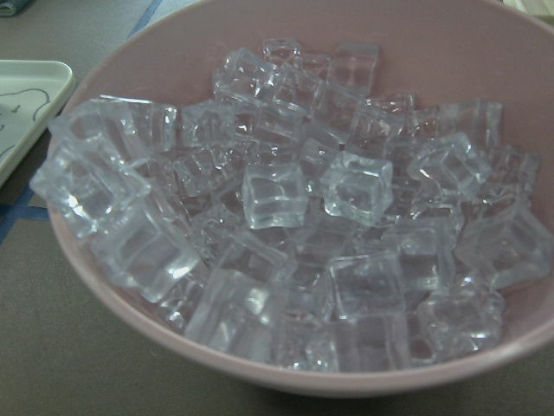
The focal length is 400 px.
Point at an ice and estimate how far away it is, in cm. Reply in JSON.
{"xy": [357, 181], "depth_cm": 16.6}
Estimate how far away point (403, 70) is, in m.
0.22
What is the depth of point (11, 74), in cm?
34.7
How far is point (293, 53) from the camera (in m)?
0.22
